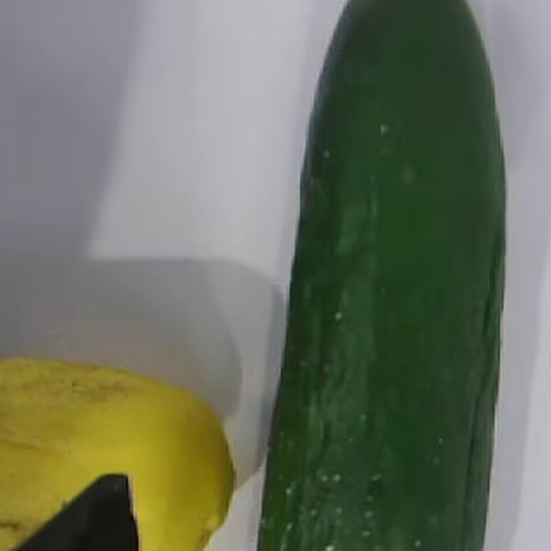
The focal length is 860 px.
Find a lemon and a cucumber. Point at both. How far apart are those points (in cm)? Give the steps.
Lemon: pixel (55, 464), depth ≈ 15.5 cm
Cucumber: pixel (390, 399), depth ≈ 14.7 cm
Gap across the image ≈ 6.1 cm
Depth gap = 15.5 - 14.7 = 0.8 cm
Straight-line distance = sqrt(gap across the image^2 + depth gap^2) = sqrt(6.1^2 + 0.8^2) = 6.2 cm
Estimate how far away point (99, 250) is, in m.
0.192
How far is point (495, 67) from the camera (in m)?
0.173
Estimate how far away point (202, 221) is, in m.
0.187
